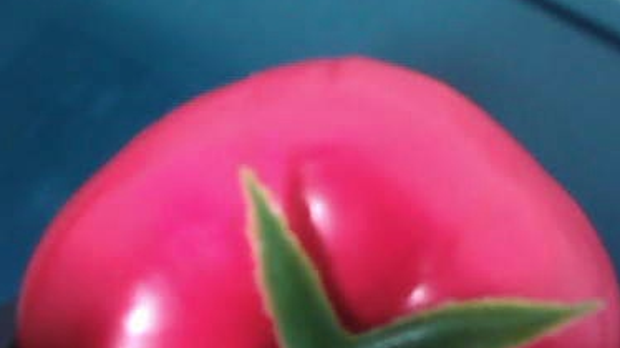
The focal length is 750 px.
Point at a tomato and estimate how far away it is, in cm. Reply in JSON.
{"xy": [416, 212], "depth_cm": 8.7}
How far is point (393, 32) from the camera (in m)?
0.20
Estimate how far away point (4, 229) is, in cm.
18.1
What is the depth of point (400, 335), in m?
0.08
